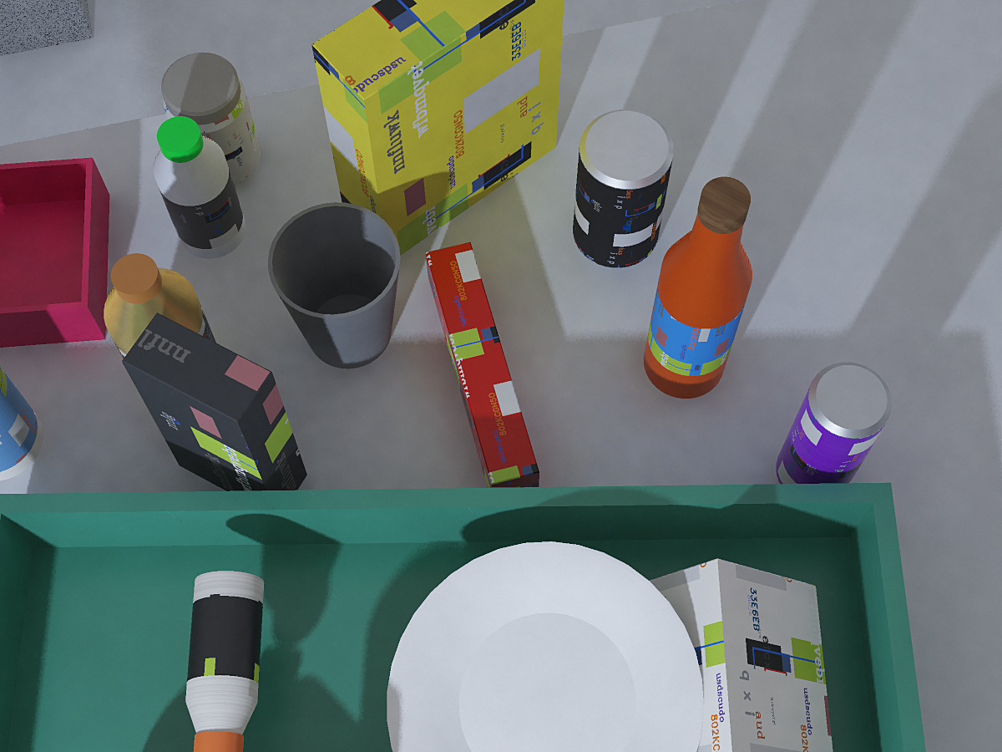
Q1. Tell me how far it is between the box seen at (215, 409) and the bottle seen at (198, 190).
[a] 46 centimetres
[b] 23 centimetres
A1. [b]

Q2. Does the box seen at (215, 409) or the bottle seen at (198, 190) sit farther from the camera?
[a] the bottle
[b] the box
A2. [a]

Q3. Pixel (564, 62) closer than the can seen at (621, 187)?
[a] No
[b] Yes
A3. [a]

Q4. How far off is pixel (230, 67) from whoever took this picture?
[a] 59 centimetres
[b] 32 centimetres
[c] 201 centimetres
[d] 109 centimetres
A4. [d]

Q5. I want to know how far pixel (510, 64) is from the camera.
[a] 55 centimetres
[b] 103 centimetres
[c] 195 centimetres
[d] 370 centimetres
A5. [b]

